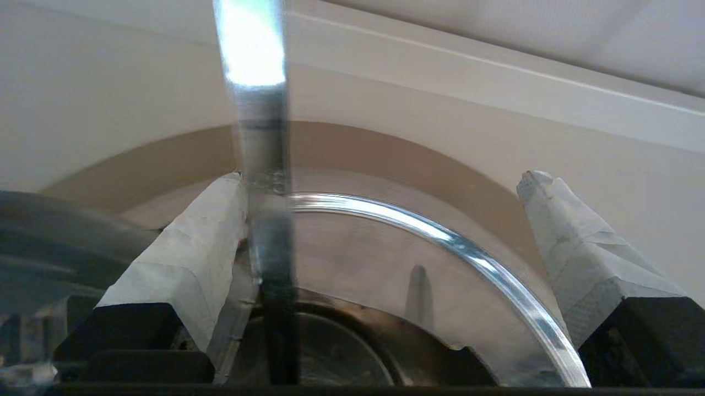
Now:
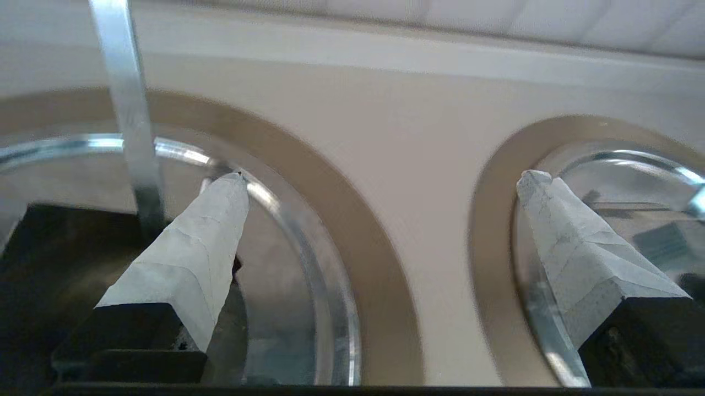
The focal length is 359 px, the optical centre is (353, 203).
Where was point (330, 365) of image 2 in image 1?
out of view
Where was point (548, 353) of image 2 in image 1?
out of view
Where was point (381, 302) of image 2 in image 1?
out of view
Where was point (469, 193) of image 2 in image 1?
out of view
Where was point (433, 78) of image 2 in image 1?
[677, 146]
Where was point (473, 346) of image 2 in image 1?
out of view
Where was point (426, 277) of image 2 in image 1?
out of view
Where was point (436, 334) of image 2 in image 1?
out of view
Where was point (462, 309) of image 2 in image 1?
out of view
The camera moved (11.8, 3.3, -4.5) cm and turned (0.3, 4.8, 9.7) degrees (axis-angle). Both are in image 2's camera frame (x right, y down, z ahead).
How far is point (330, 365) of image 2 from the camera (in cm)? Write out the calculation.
Match in image 1: out of view, so can't triangulate
Estimated depth ≈ 17.0 cm
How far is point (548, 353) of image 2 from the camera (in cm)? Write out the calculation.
Match in image 1: out of view, so can't triangulate
Estimated depth ≈ 19.6 cm
